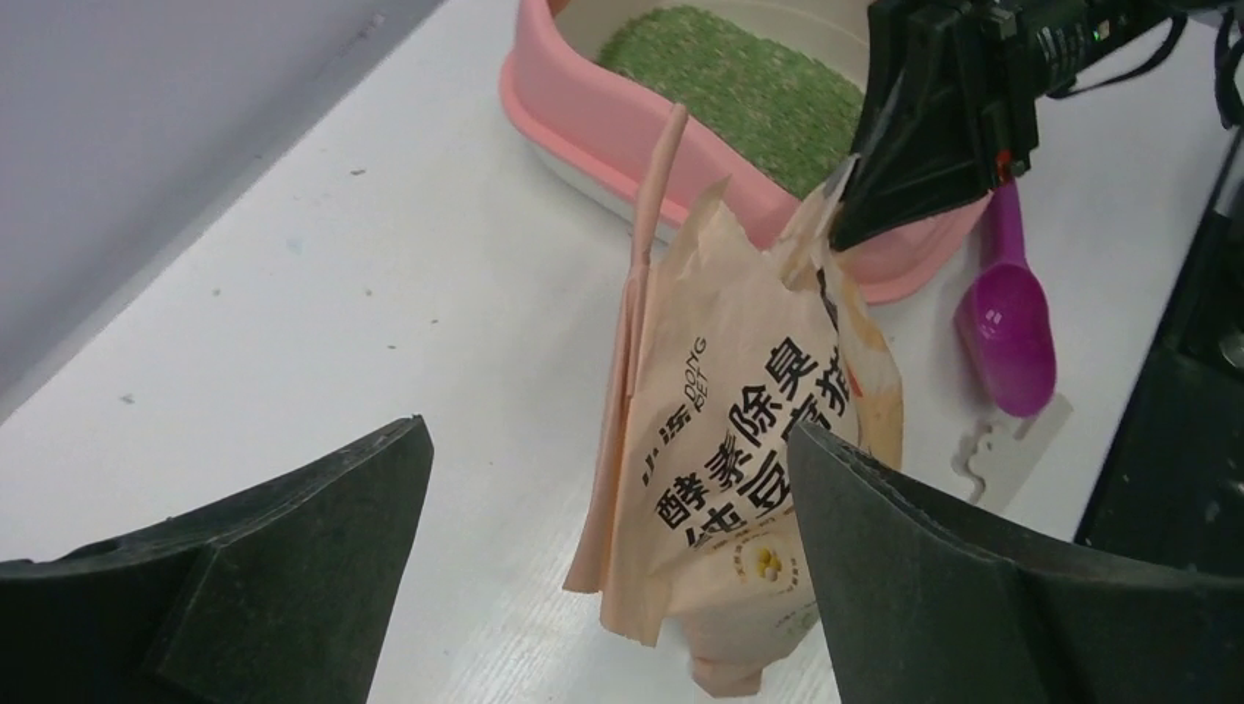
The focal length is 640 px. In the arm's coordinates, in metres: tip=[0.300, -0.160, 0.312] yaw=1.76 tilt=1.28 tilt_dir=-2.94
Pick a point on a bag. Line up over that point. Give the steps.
Bag: pixel (766, 358)
Spot straight below the gripper: (623, 489)
Gap right in the picture: about 0.059 m
Gap up in the picture: about 0.063 m
Picture right, in the arm's axes = (cos(yaw), sin(yaw)) = (cos(1.76), sin(1.76)) = (-0.188, 0.982)
Picture up, in the arm's axes = (-sin(yaw), cos(yaw)) = (-0.982, -0.188)
Move = gap right * picture right + gap up * picture up = 0.059 * (-0.188, 0.982) + 0.063 * (-0.982, -0.188) = (-0.073, 0.046) m
Target = tip + move = (0.300, -0.160) + (-0.073, 0.046) = (0.227, -0.114) m
Distance to move = sqrt((-0.073)^2 + 0.046^2) = 0.086 m
Lined up before moving (within 0.02 m)? 0.086 >= 0.02, so no
